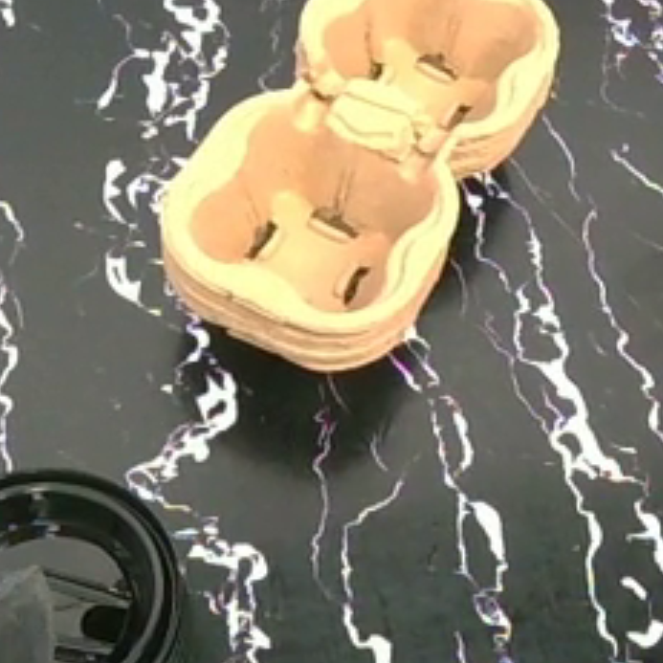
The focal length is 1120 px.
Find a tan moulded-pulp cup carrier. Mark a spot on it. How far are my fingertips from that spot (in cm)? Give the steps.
Where the fingertips would meet: at (382, 609), depth ≈ 14.9 cm
Tan moulded-pulp cup carrier: at (314, 208), depth ≈ 48.6 cm
Ahead = object depth − fingertip depth = 48.6 − 14.9 = 33.7 cm
Right of the fingertips ≈ -3.4 cm
Down from the fingertips ≈ -13.0 cm
Total distance = √(ahead² + right² + down²) = √(33.7² + (-3.4)² + (-13.0)²) = 36.3 cm
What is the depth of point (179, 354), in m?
0.483
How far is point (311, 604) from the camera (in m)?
0.445
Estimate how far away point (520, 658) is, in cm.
44.5
